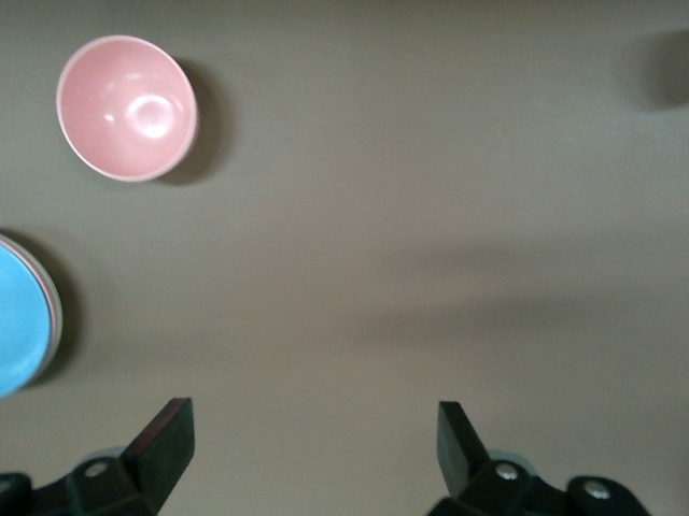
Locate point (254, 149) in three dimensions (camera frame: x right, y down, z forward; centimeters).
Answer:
(-10.3, -12.2, 46.3)

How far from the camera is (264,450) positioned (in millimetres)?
524

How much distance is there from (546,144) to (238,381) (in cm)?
45.1

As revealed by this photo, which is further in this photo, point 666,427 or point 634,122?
point 666,427

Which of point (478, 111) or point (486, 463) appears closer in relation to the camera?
point (486, 463)

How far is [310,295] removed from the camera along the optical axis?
487 mm

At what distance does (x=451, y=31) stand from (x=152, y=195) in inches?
14.79

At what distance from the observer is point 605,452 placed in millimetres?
518

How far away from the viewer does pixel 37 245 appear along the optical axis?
1.593 feet

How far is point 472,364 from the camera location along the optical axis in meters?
0.50

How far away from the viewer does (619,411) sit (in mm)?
509

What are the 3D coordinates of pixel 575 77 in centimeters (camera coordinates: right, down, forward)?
(24.7, -19.7, 44.6)

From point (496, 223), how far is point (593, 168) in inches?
4.80

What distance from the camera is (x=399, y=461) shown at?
1.717ft

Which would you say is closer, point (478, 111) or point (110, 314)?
point (478, 111)

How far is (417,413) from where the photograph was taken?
512 mm

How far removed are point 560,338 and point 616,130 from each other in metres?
0.24
